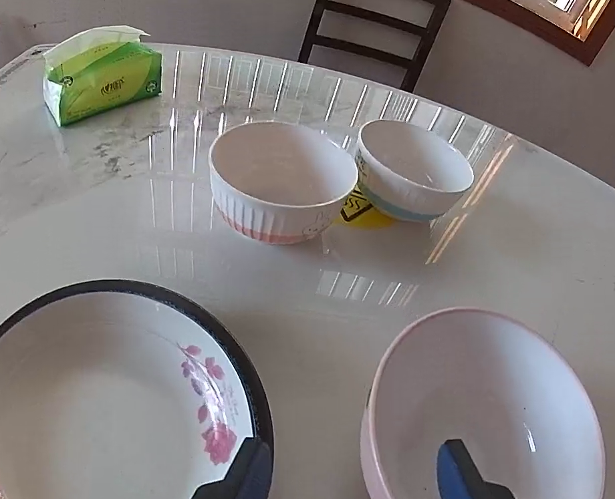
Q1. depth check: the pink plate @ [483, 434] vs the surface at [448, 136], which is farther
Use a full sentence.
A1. Of the pink plate @ [483, 434] and the surface at [448, 136], the more distant from the viewpoint is the surface at [448, 136].

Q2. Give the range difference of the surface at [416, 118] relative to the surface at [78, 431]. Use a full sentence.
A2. The surface at [416, 118] sits deeper in the scene than the surface at [78, 431], by 37.2 centimeters.

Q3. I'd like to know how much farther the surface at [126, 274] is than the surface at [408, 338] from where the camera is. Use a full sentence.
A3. The depth of the surface at [126, 274] exceeds that of the surface at [408, 338] by 8.5 centimeters.

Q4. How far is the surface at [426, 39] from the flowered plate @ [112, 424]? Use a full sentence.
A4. Taking depth into account, the surface at [426, 39] and the flowered plate @ [112, 424] are 117.6 centimeters apart.

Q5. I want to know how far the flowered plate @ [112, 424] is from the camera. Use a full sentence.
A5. The camera sees the flowered plate @ [112, 424] at a depth of 20.5 centimeters.

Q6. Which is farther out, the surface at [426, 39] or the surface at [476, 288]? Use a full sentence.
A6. Of the surface at [426, 39] and the surface at [476, 288], the more distant from the viewpoint is the surface at [426, 39].

